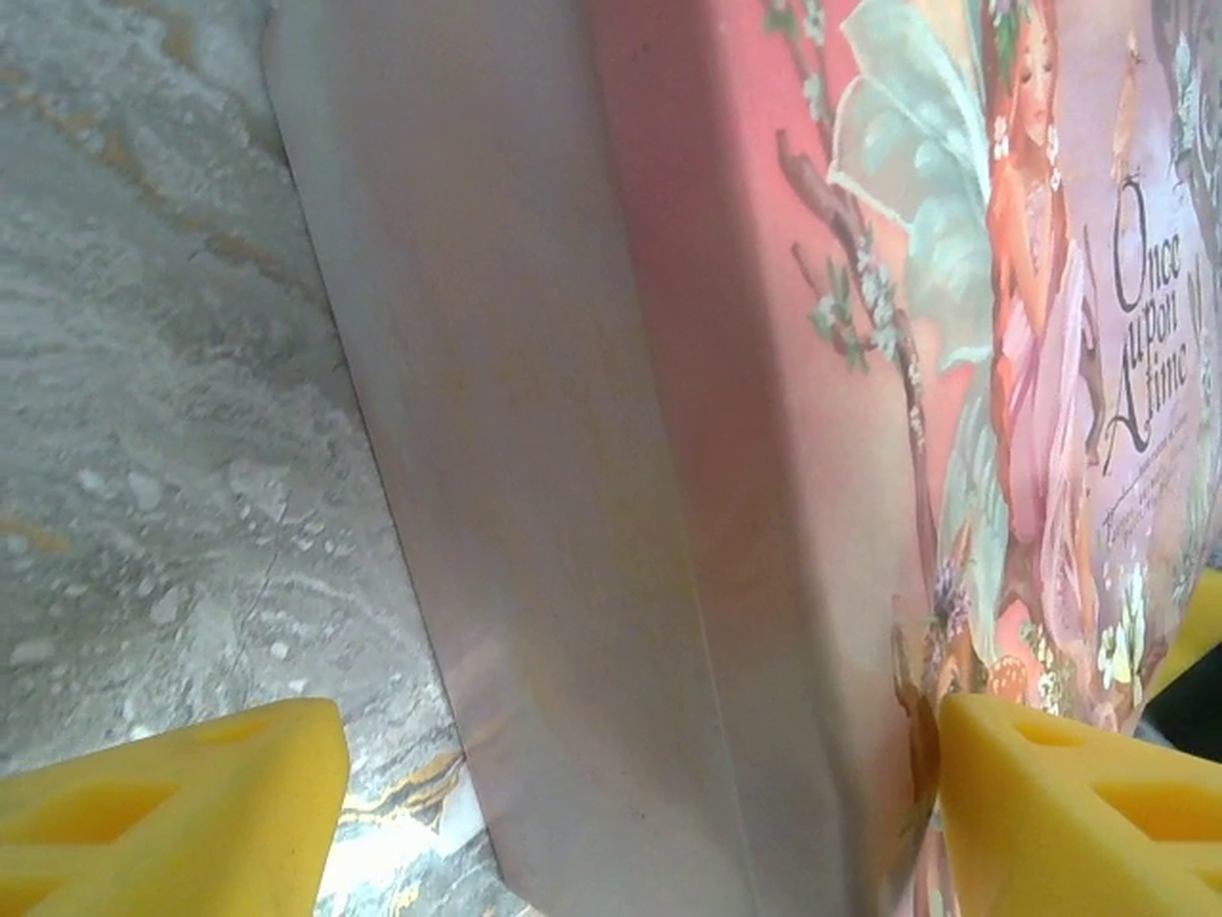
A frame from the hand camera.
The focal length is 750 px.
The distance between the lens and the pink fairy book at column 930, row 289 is 3 inches.
